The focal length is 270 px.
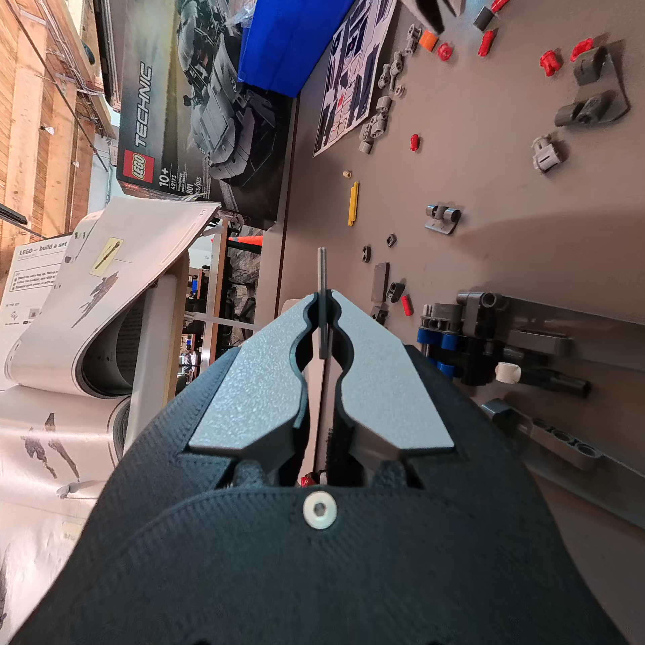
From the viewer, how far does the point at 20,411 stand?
0.279 m

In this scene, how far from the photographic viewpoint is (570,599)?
0.042 m

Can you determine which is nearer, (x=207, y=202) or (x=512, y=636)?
(x=512, y=636)

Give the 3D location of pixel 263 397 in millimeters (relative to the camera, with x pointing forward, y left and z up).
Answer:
(76, 16, -21)

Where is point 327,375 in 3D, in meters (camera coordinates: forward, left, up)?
(0.299, -0.005, -0.058)

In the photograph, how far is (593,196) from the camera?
4.41 inches

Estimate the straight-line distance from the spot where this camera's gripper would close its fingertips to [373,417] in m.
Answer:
0.092

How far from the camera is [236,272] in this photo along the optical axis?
4.918m

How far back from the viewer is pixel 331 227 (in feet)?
1.063

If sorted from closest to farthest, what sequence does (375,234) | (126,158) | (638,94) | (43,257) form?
(638,94)
(375,234)
(43,257)
(126,158)

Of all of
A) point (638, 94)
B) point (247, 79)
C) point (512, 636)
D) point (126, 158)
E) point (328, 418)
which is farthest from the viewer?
point (247, 79)

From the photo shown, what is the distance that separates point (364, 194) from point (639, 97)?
186mm

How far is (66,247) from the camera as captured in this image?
1.167 feet

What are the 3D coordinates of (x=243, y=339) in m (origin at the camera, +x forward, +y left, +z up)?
(4.532, 1.330, -0.278)

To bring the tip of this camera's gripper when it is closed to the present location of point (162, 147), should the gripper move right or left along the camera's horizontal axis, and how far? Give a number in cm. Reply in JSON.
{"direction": "left", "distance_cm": 26.0}

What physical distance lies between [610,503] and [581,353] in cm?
5.5

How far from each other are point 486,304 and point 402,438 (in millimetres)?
94

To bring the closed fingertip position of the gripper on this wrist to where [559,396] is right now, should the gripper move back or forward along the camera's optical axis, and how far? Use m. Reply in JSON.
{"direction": "back", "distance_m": 0.036}

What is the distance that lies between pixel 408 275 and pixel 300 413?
0.527ft

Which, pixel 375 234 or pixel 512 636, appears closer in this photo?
pixel 512 636

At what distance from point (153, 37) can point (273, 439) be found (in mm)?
626

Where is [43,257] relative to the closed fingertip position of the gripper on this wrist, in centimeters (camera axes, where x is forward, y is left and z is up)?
(21.5, 37.8, 7.3)

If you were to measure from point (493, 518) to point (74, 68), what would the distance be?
25.806 ft

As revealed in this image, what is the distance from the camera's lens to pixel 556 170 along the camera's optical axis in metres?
0.125

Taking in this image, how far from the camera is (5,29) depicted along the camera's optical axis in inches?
144.95

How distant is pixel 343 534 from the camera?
1.81 inches

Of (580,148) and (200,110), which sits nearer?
(580,148)
